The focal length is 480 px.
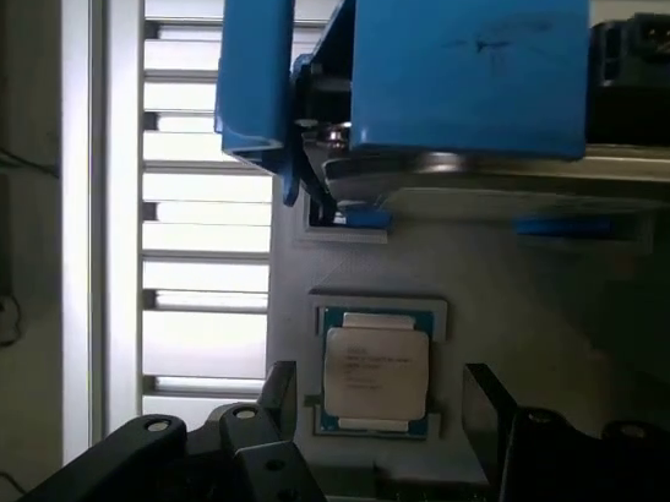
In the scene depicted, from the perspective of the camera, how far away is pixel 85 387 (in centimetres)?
22.0

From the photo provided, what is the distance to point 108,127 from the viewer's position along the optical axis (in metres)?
0.217

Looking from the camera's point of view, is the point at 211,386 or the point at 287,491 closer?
the point at 287,491

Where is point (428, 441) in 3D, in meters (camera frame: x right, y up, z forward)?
(0.039, -0.079, 0.202)

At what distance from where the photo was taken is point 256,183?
0.701 feet

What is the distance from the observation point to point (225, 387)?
0.221 metres

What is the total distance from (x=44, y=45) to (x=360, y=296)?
109.6 centimetres

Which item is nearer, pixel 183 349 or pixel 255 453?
pixel 255 453

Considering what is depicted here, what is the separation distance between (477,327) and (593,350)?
51mm

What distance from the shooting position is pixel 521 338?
0.207m

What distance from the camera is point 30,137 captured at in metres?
1.005

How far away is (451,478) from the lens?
21.2 cm

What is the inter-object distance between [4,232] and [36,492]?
3.858 ft

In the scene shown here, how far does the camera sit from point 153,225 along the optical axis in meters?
0.217

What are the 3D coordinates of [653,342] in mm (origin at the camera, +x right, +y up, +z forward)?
(114, -33, 170)
